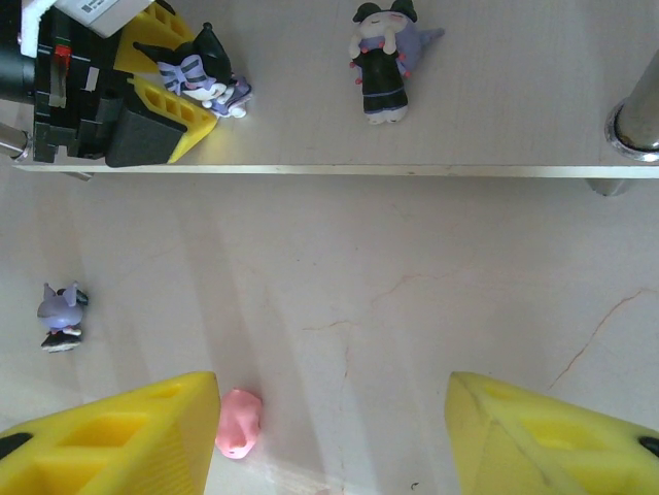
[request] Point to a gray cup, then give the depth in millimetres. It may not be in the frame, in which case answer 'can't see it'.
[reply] can't see it
[request] Find a metal leg. Give the pixel, then the depth in millimetres. It may not be in the frame, in which case answer 'can't see it'.
[reply] column 638, row 118, 157 mm
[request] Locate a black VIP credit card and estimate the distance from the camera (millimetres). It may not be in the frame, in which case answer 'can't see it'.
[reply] can't see it
